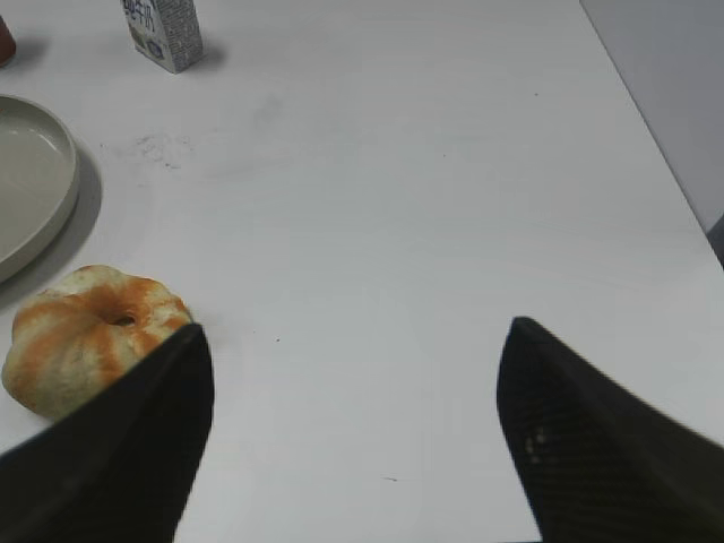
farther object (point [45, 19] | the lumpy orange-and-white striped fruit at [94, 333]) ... point [45, 19]
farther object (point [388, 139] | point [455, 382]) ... point [388, 139]
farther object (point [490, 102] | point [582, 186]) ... point [490, 102]
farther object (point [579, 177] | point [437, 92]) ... point [437, 92]
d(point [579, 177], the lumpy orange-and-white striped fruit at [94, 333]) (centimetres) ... 37.2
